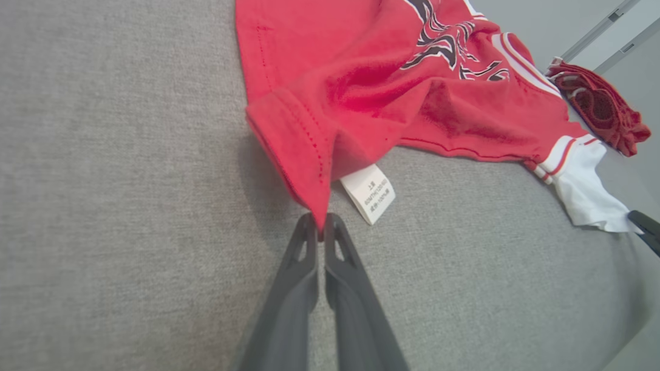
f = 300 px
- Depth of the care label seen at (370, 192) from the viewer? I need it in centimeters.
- 14.7 centimeters from the camera.
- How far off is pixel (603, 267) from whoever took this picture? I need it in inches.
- Estimated at 9.3 inches.
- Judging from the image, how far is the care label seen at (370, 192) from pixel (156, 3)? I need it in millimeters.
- approx 146 millimeters
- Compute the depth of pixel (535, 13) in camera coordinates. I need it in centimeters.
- Roughly 86.3 centimeters.
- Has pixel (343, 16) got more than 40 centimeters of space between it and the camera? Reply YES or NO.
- NO.
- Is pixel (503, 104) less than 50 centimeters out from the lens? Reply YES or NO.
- YES.
